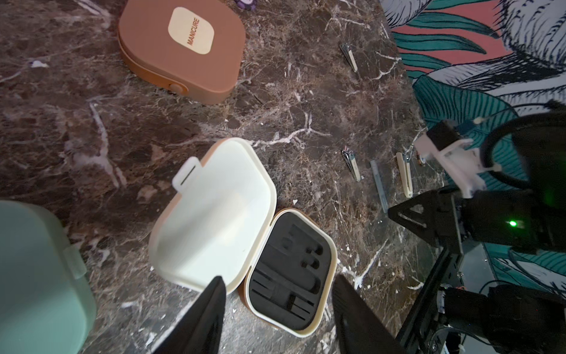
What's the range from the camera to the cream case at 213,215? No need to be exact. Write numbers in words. sixteen centimetres
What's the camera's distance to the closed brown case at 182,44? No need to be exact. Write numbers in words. nineteen centimetres
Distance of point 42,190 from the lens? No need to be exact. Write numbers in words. fourteen centimetres
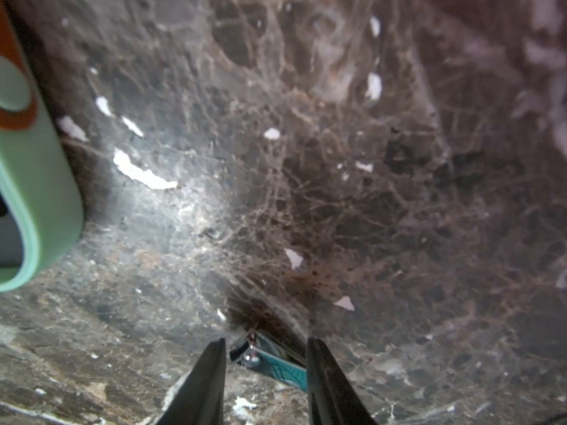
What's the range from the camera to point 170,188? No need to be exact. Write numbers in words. eight centimetres
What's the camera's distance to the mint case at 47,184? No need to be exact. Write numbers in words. six centimetres
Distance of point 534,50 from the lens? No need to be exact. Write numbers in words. six centimetres
